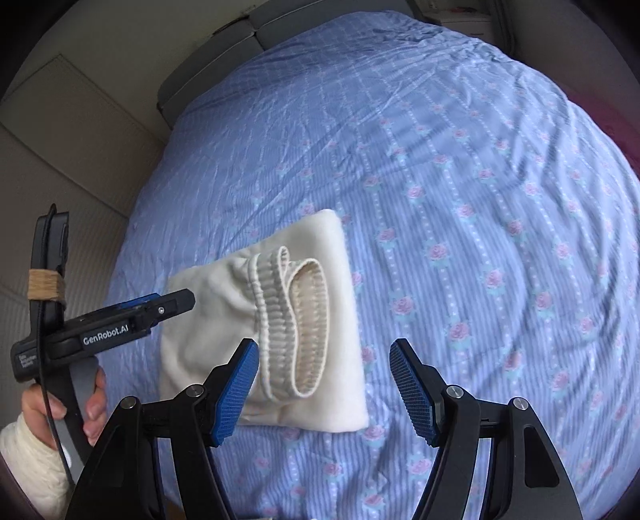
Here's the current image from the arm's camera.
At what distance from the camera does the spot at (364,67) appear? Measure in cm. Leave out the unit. 49.2
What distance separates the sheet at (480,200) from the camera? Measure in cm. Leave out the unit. 24.1
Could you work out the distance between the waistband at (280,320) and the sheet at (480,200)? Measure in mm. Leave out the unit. 266
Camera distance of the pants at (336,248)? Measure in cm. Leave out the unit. 27.1
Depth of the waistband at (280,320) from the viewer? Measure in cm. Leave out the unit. 24.3
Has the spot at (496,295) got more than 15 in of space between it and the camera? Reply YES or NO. NO
